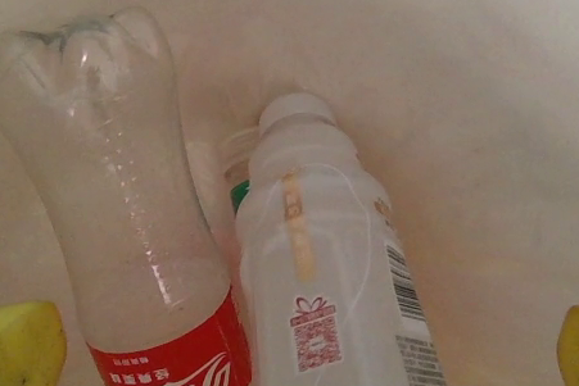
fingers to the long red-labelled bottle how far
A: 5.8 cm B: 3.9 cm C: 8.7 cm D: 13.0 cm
D
